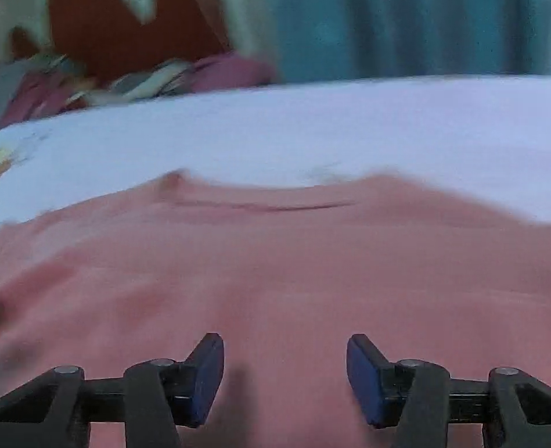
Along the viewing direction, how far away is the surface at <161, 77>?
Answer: approximately 142.5 centimetres
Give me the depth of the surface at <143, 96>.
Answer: approximately 137.4 centimetres
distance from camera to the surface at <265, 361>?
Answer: approximately 21.6 centimetres
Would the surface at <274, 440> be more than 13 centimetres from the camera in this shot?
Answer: yes
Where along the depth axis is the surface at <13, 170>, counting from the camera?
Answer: approximately 56.1 centimetres
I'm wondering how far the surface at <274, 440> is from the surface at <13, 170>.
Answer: approximately 58.0 centimetres
